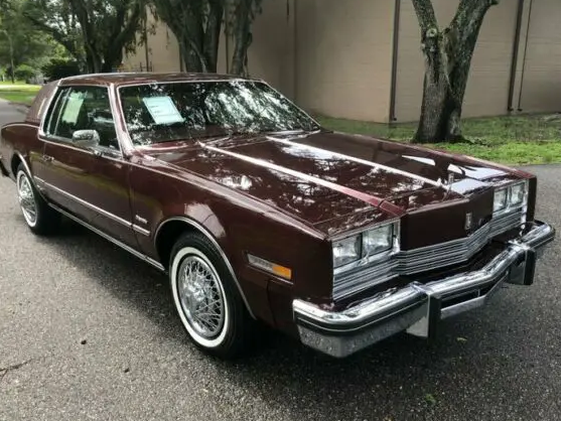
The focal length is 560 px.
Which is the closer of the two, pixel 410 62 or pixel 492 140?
pixel 492 140

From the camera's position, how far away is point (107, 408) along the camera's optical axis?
8.91 ft

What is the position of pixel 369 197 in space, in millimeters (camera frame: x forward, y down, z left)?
(2749, -62, -440)

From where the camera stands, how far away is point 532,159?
894 cm

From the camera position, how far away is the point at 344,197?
108 inches

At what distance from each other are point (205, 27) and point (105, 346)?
14.8 metres

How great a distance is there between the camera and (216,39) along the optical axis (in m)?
16.2

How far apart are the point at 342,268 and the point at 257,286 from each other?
436mm

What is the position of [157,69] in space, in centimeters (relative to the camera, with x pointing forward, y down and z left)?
(2954, -741, 648)

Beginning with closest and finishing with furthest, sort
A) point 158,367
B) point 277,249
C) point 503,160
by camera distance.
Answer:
1. point 277,249
2. point 158,367
3. point 503,160

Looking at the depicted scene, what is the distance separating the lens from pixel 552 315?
3571 mm

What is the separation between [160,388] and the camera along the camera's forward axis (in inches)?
113

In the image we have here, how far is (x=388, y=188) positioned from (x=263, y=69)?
19637mm

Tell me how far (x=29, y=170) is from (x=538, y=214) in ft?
16.8

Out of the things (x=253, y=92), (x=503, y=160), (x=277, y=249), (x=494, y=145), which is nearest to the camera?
(x=277, y=249)

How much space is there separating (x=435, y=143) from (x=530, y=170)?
286 cm

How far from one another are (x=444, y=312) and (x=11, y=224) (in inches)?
190

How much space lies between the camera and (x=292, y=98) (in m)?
20.1

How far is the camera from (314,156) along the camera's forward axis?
352cm

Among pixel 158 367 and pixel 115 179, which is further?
pixel 115 179

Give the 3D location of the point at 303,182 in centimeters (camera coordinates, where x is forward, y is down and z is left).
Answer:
(296, -15, -12)

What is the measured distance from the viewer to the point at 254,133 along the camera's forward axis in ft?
13.5

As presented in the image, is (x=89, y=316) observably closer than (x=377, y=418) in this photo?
No
